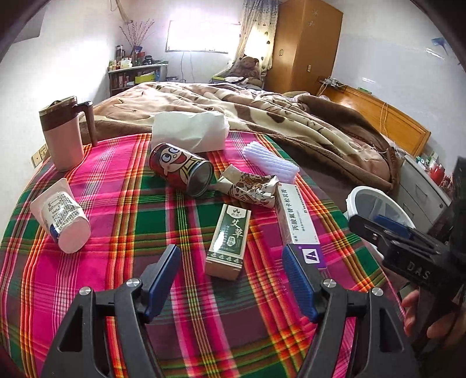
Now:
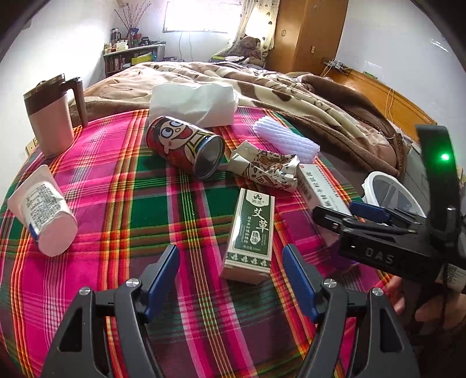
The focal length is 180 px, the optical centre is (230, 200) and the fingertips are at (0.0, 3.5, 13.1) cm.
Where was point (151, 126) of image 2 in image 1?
[153, 151]
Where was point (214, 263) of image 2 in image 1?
[200, 262]
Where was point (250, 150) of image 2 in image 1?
[234, 173]
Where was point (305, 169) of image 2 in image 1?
[282, 187]
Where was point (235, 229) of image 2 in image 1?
[215, 235]
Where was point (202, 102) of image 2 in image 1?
[197, 130]
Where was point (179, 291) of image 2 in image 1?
[172, 283]
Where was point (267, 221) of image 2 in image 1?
[242, 229]
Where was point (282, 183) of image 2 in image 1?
[260, 200]
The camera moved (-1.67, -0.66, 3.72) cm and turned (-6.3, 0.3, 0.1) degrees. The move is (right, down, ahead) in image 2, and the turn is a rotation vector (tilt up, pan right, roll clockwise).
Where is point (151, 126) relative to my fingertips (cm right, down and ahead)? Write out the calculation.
In image 1: (153, 151)
Lens distortion: too large to triangulate
Depth ≈ 17.8 cm
Right of the camera ≈ -9.1 cm
Down from the camera ≈ -8.5 cm
From the fingertips = (right, down, depth) − fingertips = (-9.1, -8.5, 17.8) − (0.0, 3.5, 13.1) = (-9.1, -12.0, 4.7) cm
Between the fingers? no
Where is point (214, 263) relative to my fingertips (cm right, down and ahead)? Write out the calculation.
In image 1: (200, 262)
Lens distortion: small
Corrected for the turn = (200, 262) rotated by (6.3, -0.3, -0.1) degrees = (200, 241)
Disparity in y = 241 − 263 = -22 px
Pixels from centre = 241 − 200 = 41 px
Depth = (focal length × move down − pixels from centre × move ahead) ÷ disparity = (180 × (-0.66) − 41 × 3.72) ÷ (-22) = (-118.8 − 152.52) ÷ (-22) = -271.32 ÷ (-22) = 12.3 cm
Right of the camera ≈ -1.2 cm
Down from the camera ≈ 4.5 cm
From the fingertips = (right, down, depth) − fingertips = (-1.2, 4.5, 12.3) − (0.0, 3.5, 13.1) = (-1.2, 1.0, -0.8) cm
Between the fingers? yes
